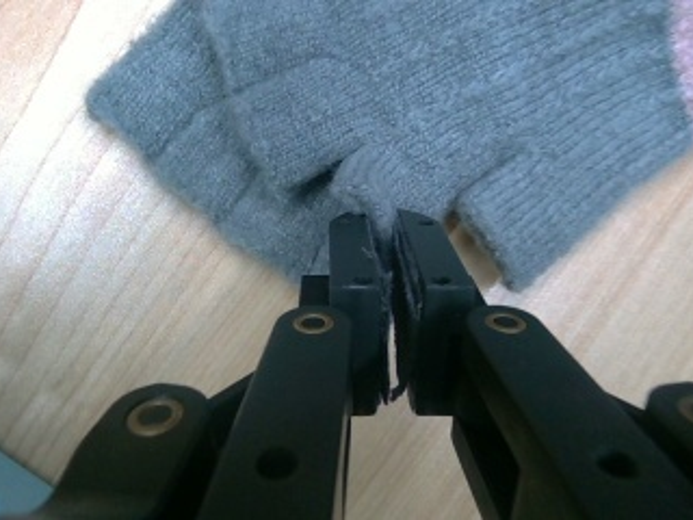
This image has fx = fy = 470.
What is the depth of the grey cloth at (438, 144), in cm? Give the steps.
Actual size ≈ 14.7 cm
Edge pixels: (137, 144), (689, 144)
Apparent size = 689 − 137 = 552 px
Depth = focal length × actual size ÷ apparent size = 470 × 14.7 ÷ 552 = 12.5 cm
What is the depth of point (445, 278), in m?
0.081
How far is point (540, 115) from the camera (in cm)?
12.4
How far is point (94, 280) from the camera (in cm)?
11.8
